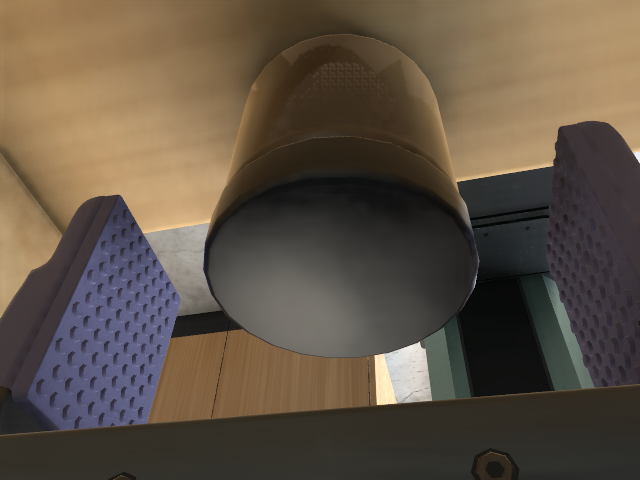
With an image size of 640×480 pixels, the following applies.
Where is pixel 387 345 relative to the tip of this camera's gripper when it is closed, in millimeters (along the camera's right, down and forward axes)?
(11, 29, 1)

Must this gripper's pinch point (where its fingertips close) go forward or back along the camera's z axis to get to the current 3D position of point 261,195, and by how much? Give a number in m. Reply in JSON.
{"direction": "back", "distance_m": 0.030}

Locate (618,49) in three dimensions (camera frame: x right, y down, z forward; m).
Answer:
(0.078, -0.049, 0.144)

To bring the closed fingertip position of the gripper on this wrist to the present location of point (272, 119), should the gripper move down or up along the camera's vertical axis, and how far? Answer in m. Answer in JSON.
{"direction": "up", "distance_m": 0.023}

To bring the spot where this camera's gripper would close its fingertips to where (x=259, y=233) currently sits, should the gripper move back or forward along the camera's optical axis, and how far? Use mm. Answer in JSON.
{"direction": "back", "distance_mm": 23}

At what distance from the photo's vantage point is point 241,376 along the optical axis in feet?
4.77

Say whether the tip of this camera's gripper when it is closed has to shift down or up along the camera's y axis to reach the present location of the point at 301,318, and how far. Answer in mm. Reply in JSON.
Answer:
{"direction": "down", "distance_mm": 21}

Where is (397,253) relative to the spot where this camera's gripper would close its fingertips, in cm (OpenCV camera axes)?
(1.1, 0.6, -2.1)

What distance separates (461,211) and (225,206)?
4.6 centimetres

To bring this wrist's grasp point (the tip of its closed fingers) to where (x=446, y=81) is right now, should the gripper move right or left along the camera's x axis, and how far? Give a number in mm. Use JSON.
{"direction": "right", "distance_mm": 30}

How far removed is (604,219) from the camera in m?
0.09

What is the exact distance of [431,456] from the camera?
2.40 inches

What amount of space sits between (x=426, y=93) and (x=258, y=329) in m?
0.07

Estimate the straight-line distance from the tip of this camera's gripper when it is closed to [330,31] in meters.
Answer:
0.05

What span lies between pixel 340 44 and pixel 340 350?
7.5 cm

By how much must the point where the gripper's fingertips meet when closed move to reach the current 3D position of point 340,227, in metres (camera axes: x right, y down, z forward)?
(-0.001, 0.001, -0.025)

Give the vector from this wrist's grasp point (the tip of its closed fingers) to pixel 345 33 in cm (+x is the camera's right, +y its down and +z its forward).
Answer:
(0.2, -5.0, 1.2)

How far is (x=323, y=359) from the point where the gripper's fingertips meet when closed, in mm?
1337

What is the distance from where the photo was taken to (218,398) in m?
1.42

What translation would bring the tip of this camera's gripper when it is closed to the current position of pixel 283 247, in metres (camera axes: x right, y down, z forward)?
(-0.012, 0.005, -0.021)
